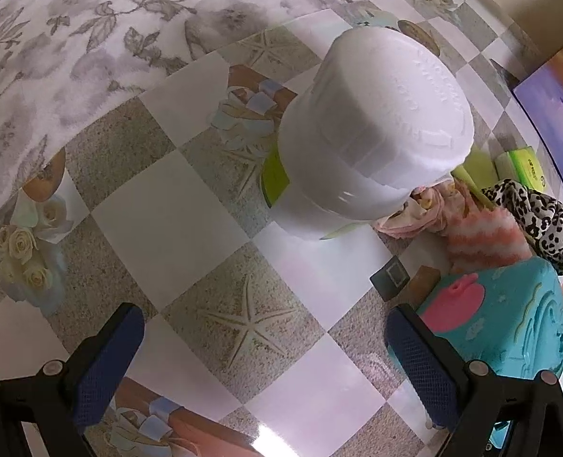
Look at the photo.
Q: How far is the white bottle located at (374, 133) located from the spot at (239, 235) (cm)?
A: 10.3 cm
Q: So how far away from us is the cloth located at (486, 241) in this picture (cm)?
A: 14.9 cm
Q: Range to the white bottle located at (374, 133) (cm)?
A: 6.4 cm
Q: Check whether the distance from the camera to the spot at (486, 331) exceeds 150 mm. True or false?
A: False
